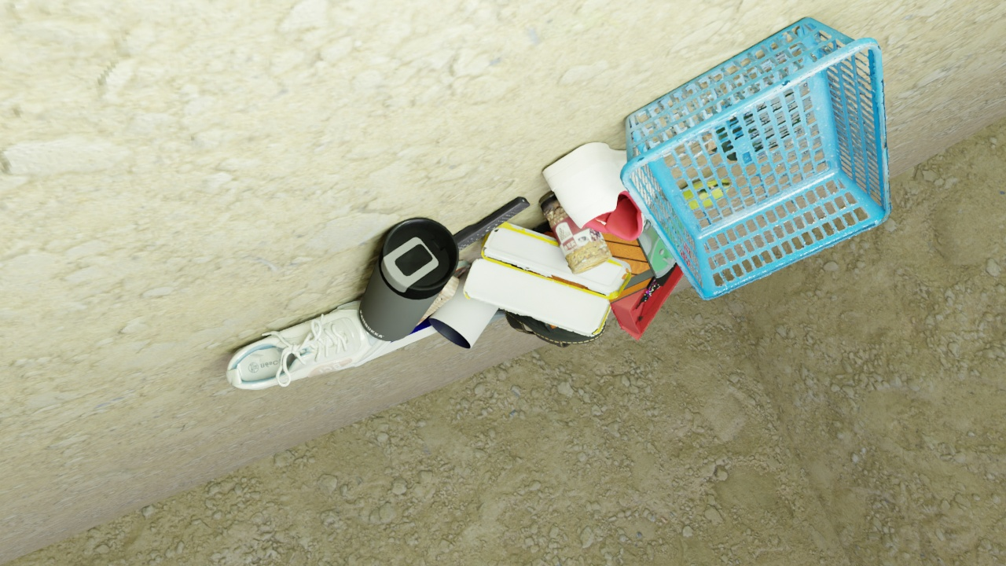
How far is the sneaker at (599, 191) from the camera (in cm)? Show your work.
Edges: (598, 142), (624, 240)
True size parallel to the image plane ≈ 12.3 cm
Size in pixels = √((624 - 598)² + (240 - 142)²) = 101 px
Focal length ≈ 720 px
Depth = focal length × true size / size in pixels = 720 × 12.3 / 101 = 87.7 cm
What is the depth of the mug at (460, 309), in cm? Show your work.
Edges: (469, 267), (429, 320)
True size parallel to the image plane ≈ 10.3 cm
Size in pixels = √((469 - 429)² + (320 - 267)²) = 66 px
Depth = focal length × true size / size in pixels = 720 × 10.3 / 66 = 112.4 cm
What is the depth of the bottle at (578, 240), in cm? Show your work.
Edges: (552, 191), (590, 269)
True size parallel to the image plane ≈ 11.1 cm
Size in pixels = √((590 - 552)² + (269 - 191)²) = 87 px
Depth = focal length × true size / size in pixels = 720 × 11.1 / 87 = 91.9 cm
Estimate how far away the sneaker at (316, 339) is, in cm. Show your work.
Edges: (228, 380), (364, 329)
True size parallel to the image plane ≈ 19.8 cm
Size in pixels = √((364 - 228)² + (380 - 329)²) = 145 px
Depth = focal length × true size / size in pixels = 720 × 19.8 / 145 = 98.3 cm
